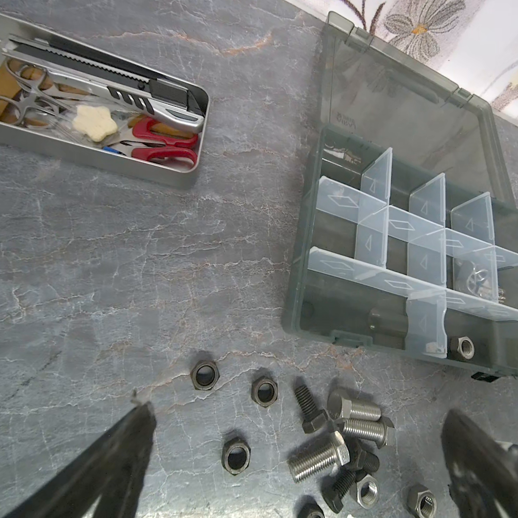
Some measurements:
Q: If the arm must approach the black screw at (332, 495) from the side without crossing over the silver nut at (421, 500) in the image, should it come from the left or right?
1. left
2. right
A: 1.
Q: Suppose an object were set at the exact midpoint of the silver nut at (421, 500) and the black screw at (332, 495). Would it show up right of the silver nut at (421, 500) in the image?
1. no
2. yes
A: 1.
